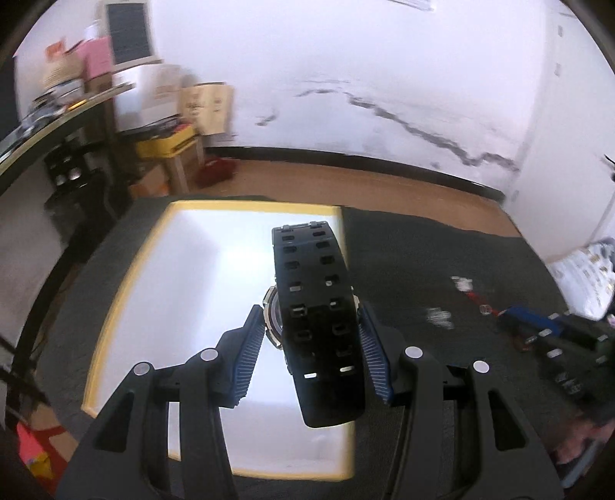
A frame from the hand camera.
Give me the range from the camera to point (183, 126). 41.3 inches.
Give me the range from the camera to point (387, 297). 13.6 inches.
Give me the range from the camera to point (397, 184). 58.6 inches.
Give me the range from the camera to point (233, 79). 45.8 inches.
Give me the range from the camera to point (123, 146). 36.5 inches.
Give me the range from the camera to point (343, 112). 51.3 inches.
